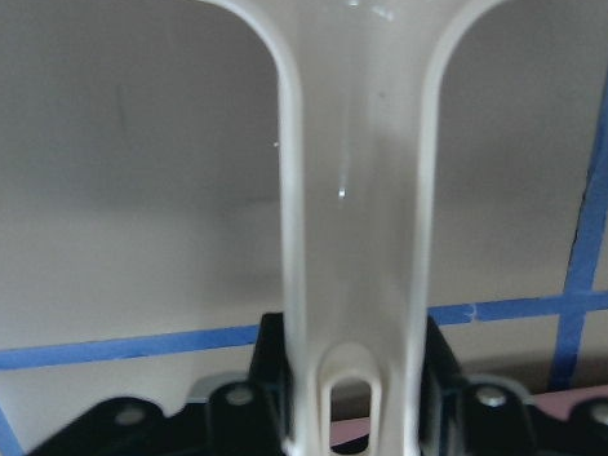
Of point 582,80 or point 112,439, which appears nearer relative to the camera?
point 112,439

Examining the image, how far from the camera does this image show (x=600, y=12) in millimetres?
167

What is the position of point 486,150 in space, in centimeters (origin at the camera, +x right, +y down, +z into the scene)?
(5.6, -2.4, 18.4)

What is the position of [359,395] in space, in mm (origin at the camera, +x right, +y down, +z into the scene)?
(17, 52, 186)

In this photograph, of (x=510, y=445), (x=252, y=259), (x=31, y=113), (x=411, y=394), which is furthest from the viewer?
(x=252, y=259)

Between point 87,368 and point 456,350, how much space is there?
0.442 ft

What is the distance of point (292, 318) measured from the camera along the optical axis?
0.142 m

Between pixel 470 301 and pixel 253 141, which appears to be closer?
pixel 253 141

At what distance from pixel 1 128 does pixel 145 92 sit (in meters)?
0.044

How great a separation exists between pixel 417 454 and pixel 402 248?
0.157ft

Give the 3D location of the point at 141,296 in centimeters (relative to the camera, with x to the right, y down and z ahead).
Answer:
(-5.5, 2.3, 20.3)

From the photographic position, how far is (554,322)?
0.219 meters

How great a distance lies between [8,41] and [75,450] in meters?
0.117

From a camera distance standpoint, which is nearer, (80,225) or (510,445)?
(510,445)

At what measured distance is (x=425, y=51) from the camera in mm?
138

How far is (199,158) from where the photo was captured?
0.591ft

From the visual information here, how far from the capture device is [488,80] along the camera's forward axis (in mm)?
174

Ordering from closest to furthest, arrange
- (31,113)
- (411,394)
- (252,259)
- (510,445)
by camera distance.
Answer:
(510,445) → (411,394) → (31,113) → (252,259)

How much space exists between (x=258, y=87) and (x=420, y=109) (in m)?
0.052

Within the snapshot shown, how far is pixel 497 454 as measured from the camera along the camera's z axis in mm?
92

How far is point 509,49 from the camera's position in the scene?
0.170 meters

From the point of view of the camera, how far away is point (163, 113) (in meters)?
0.173

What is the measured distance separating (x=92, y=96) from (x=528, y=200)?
0.454 feet
